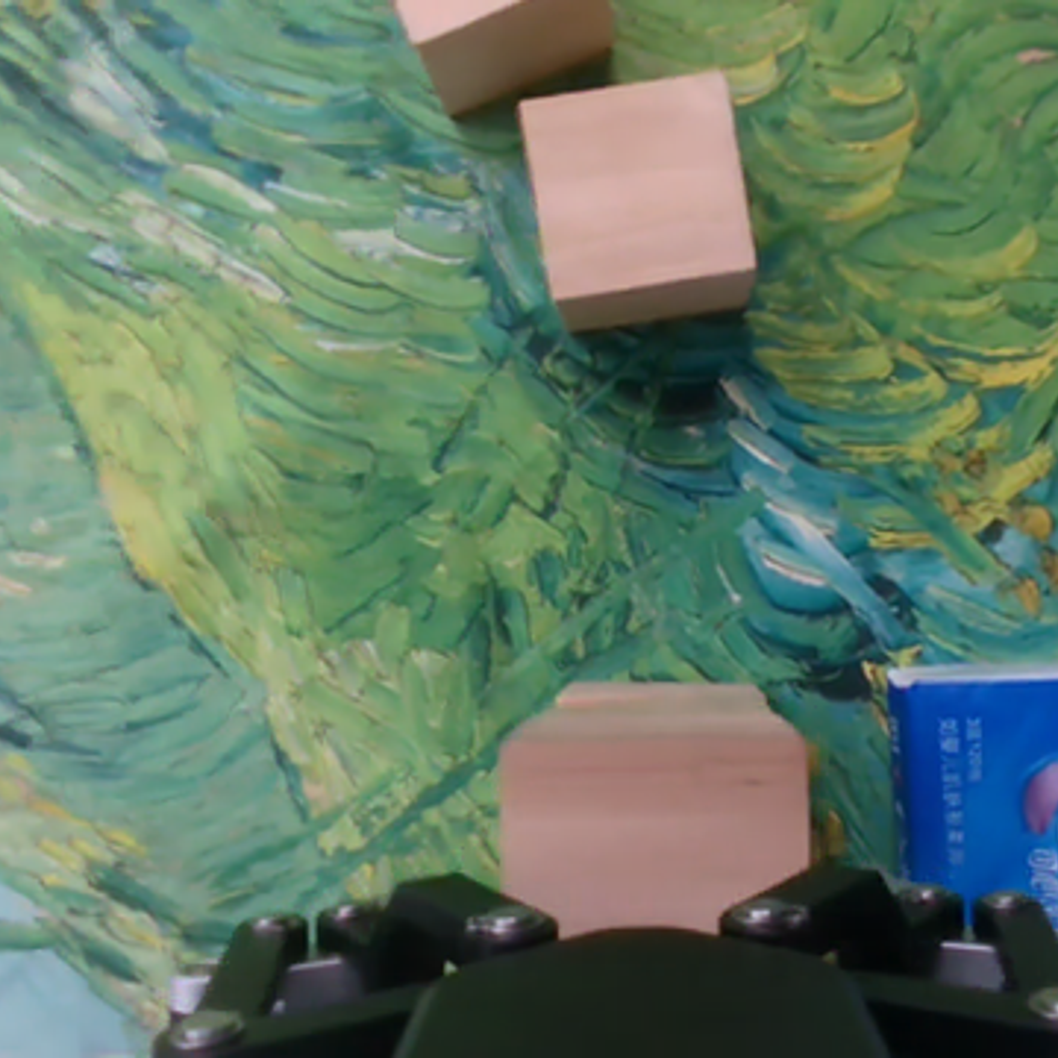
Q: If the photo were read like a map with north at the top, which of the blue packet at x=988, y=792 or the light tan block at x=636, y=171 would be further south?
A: the blue packet
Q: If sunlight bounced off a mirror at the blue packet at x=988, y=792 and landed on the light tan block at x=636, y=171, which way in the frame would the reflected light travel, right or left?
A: left
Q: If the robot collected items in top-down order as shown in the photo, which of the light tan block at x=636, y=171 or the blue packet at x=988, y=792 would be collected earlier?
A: the light tan block
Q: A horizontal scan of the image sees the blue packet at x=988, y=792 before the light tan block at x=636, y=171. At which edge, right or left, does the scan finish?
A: left
